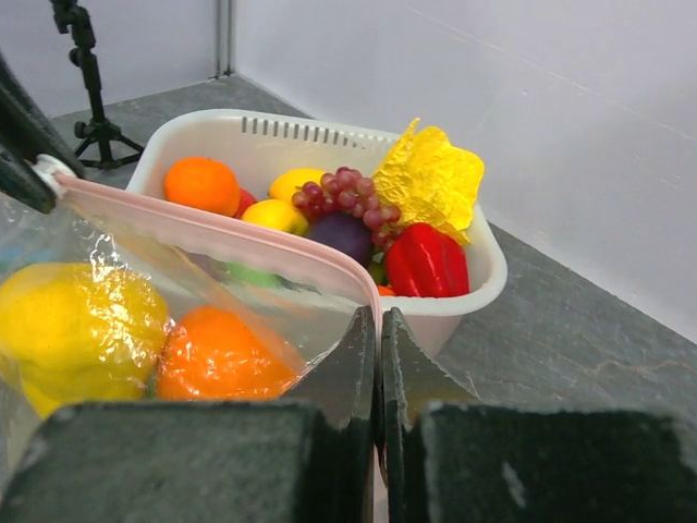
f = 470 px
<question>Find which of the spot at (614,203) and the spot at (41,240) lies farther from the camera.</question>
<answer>The spot at (614,203)</answer>
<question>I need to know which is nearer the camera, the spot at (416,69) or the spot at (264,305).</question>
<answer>The spot at (264,305)</answer>
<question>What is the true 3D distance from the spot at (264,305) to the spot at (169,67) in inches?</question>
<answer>36.1 in</answer>
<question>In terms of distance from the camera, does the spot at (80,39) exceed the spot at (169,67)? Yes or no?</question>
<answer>No</answer>
